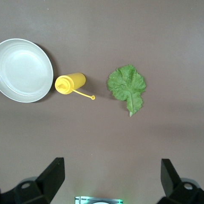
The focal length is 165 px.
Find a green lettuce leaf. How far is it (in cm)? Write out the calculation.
Position in the image: (127, 85)
Edge pixels: (115, 70), (142, 103)
Apparent size = √((142 - 115)² + (103 - 70)²) = 43 px
Physical size ≈ 14.1 cm
Depth = focal length · physical size / apparent size = 165 · 14.1 / 43 = 54.1 cm
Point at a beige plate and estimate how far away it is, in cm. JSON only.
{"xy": [21, 70], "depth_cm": 53.1}
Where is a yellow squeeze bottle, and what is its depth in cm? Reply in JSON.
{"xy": [71, 83], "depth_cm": 40.9}
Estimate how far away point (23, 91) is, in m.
0.55
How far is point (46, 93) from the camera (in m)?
0.53
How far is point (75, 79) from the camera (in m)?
0.44
